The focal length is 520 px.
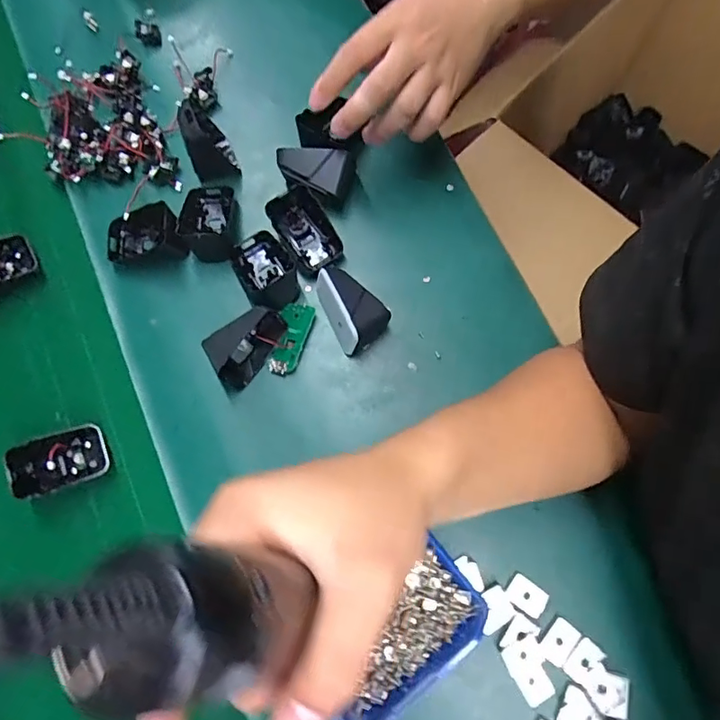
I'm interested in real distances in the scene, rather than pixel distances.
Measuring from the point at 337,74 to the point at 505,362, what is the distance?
0.885 feet

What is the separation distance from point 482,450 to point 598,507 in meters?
0.196

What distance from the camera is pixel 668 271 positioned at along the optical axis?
0.238 m

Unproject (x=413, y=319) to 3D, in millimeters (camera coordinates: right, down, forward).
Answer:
(47, -36, 452)

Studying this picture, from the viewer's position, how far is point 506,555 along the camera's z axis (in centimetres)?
39.9

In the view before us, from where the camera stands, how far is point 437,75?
403 millimetres

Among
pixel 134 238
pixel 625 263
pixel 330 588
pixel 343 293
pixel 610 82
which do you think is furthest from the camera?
pixel 610 82

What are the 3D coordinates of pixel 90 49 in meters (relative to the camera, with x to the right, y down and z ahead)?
(-0.274, -0.315, 0.527)

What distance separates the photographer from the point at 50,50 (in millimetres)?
525

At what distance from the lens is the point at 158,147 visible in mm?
485

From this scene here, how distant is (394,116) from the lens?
40.1 centimetres

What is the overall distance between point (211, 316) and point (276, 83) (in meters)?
0.244

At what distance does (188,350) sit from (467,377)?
0.244 meters

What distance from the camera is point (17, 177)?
500 mm

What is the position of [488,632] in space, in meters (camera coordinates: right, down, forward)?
(0.094, 0.200, 0.381)

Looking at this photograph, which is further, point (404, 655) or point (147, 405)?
point (147, 405)

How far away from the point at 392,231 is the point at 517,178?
0.755 feet

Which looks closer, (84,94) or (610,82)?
(84,94)

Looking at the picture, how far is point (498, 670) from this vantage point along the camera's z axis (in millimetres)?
375

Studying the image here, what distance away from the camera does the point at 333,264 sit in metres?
0.456

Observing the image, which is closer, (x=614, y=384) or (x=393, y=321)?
(x=614, y=384)

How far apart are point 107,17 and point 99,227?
9.41 inches

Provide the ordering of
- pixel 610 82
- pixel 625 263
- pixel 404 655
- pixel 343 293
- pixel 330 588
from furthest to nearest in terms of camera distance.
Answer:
pixel 610 82 → pixel 343 293 → pixel 404 655 → pixel 625 263 → pixel 330 588
